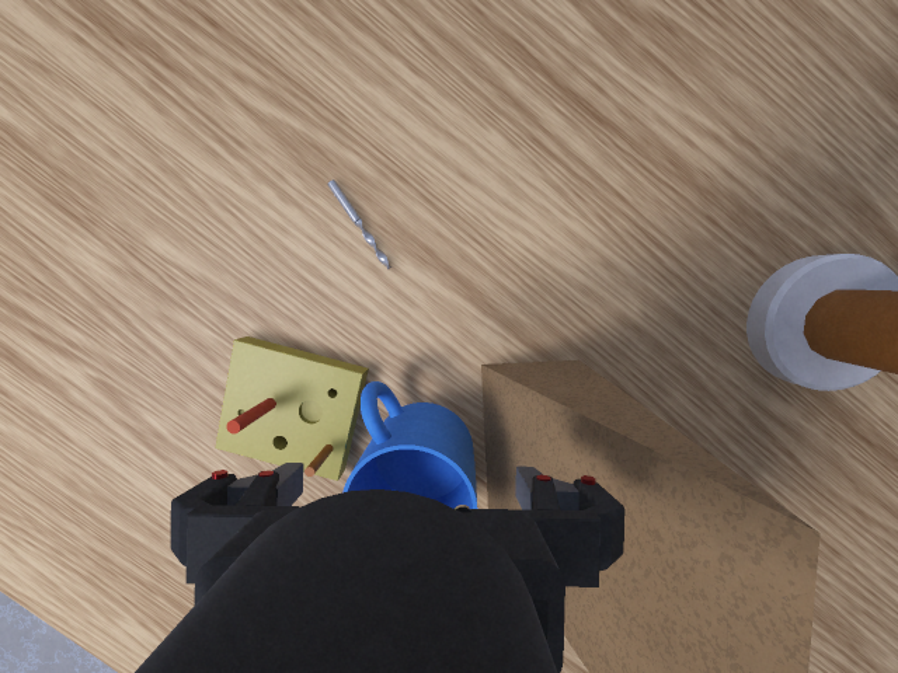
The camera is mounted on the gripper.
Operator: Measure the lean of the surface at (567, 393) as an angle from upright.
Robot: roughly 0 deg
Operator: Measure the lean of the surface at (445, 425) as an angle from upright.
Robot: roughly 1 deg
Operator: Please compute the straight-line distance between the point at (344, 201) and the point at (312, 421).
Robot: roughly 6 inches
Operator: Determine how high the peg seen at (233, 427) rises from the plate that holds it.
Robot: roughly 2 inches
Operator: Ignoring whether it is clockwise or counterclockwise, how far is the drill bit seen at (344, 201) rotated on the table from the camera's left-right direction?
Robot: roughly 56 deg
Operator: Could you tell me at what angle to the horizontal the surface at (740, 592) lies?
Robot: roughly 70 deg
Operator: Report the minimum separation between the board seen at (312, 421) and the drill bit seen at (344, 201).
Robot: roughly 3 inches
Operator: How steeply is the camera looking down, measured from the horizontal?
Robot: roughly 81 deg
